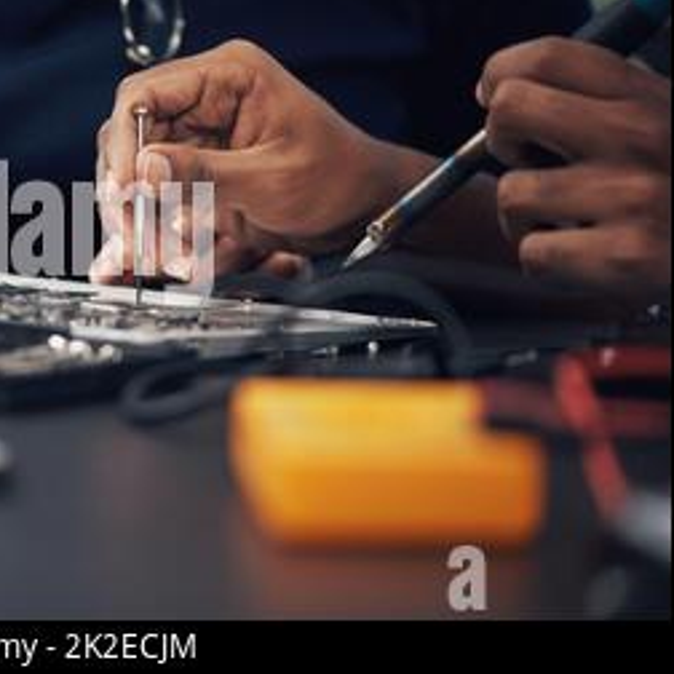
The distance between the lens and the eyeglasses is 130.5 centimetres.
From the lens, the small screwdriver at (140, 209) is about 104.5 centimetres away.
The extra depth of the spot at pixel (1, 188) over the spot at pixel (552, 199) is 39.0 centimetres.
The depth of the spot at pixel (212, 520) is 68.1 centimetres.
The range from the camera to the spot at pixel (469, 242) is 116.5 centimetres.
